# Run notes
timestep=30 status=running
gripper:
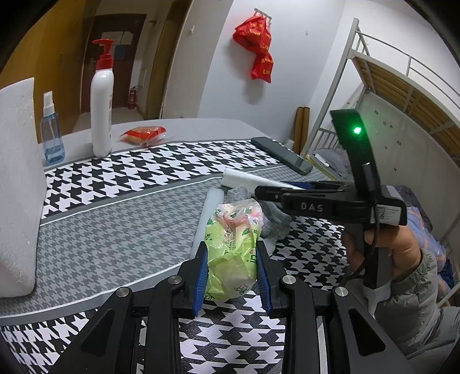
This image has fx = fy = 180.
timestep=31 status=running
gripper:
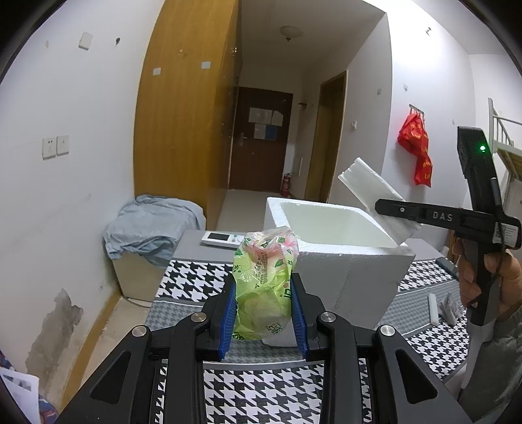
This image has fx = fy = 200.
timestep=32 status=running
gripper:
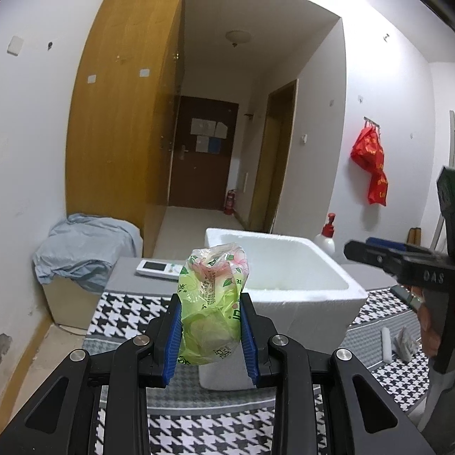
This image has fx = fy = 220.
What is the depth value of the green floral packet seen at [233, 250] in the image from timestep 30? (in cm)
Roughly 10.6 centimetres.
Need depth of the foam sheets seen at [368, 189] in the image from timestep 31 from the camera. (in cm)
Estimated at 21.5 centimetres.
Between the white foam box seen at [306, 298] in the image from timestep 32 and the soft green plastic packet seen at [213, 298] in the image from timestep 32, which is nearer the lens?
The soft green plastic packet.
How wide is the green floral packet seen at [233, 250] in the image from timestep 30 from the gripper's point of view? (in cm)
Just about 3.1 centimetres.
